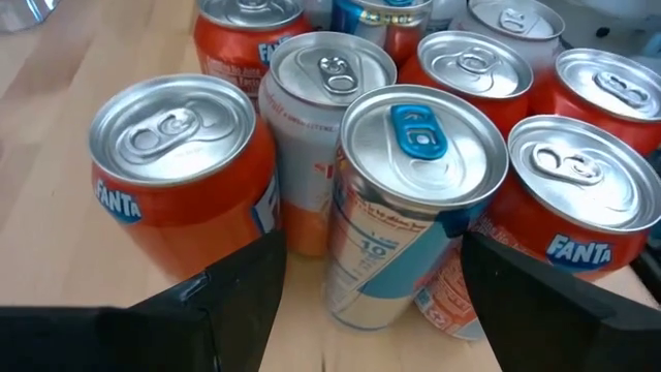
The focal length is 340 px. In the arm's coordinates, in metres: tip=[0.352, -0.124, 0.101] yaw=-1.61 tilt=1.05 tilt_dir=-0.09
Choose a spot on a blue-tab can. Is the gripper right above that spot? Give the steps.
Blue-tab can: at (423, 150)
Spot straight below the gripper: (364, 247)
Gap right in the image ≈ 0.015 m
Gap up in the image ≈ 0.018 m
Image right, in the arm's axes = (cos(yaw), sin(yaw)) = (cos(-1.61), sin(-1.61)) = (-0.039, -0.999)
Image up, in the arm's axes = (-sin(yaw), cos(yaw)) = (0.999, -0.039)
Move = gap right × image right + gap up × image up = 0.015 × (-0.039, -0.999) + 0.018 × (0.999, -0.039) = (0.017, -0.016) m
New position = tip + move = (0.352, -0.124) + (0.017, -0.016) = (0.369, -0.140) m
Distance to move = √(0.017² + (-0.016)²) = 0.023 m
Lined up (within 0.02 m)? 0.023 ≥ 0.02, so no
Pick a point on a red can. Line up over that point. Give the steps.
Red can: at (465, 63)
Spot straight below the gripper: (364, 247)
Gap right in the image ≈ 0.051 m
Gap up in the image ≈ 0.092 m
Image right, in the arm's axes = (cos(yaw), sin(yaw)) = (cos(-1.61), sin(-1.61)) = (-0.039, -0.999)
Image up, in the arm's axes = (-sin(yaw), cos(yaw)) = (0.999, -0.039)
Move = gap right × image right + gap up × image up = 0.051 × (-0.039, -0.999) + 0.092 × (0.999, -0.039) = (0.090, -0.055) m
New position = tip + move = (0.352, -0.124) + (0.090, -0.055) = (0.442, -0.179) m
Distance to move = √(0.090² + (-0.055)²) = 0.105 m
Lined up before the move (within 0.02 m)? 0.105 ≥ 0.02, so no
